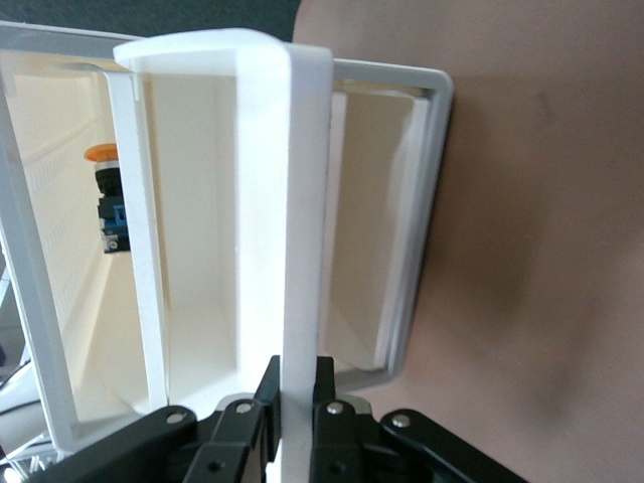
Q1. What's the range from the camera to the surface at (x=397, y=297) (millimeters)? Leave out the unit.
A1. 349

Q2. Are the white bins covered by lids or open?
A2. Open

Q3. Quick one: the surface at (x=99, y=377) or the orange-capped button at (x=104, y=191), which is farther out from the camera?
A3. surface at (x=99, y=377)

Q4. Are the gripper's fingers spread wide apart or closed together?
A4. Closed together, on a white wall

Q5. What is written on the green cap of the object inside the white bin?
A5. The cap is orange, not green.

